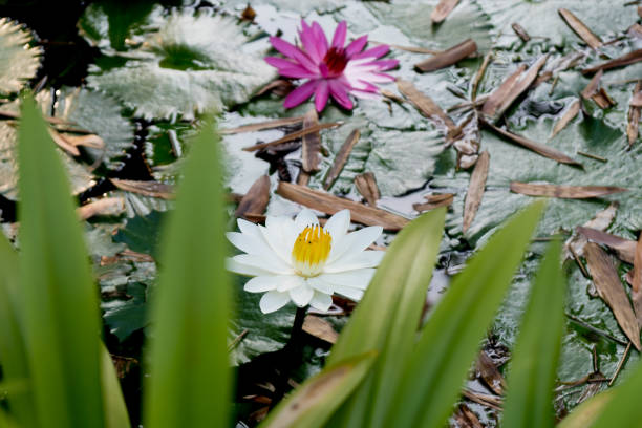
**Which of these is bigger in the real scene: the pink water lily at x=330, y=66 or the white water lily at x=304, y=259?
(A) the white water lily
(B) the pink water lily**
(B) the pink water lily

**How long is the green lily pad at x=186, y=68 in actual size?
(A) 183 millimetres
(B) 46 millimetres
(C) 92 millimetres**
(A) 183 millimetres

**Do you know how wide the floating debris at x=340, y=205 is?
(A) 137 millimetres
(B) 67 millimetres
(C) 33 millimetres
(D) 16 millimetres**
(D) 16 millimetres

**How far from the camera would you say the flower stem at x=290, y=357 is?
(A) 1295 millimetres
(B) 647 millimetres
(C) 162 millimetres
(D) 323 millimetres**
(B) 647 millimetres

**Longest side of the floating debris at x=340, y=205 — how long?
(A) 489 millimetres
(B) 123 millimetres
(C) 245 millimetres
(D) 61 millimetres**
(B) 123 millimetres

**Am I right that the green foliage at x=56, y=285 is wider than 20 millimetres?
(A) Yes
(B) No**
(A) Yes

